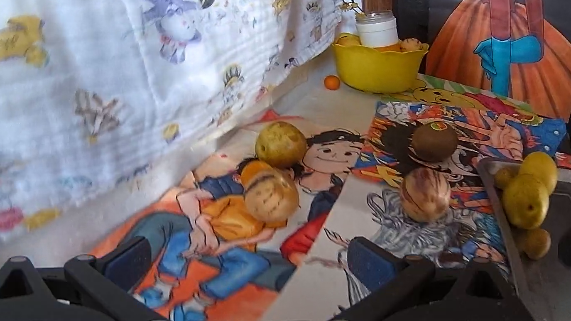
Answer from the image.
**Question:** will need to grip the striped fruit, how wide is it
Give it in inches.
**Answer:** ~1.9 in.

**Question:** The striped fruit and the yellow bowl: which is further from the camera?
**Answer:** The yellow bowl.

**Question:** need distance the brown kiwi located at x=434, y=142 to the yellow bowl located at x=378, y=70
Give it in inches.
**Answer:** ~9.7 in.

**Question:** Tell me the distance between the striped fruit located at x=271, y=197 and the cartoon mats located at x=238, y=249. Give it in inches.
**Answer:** ~2.0 in.

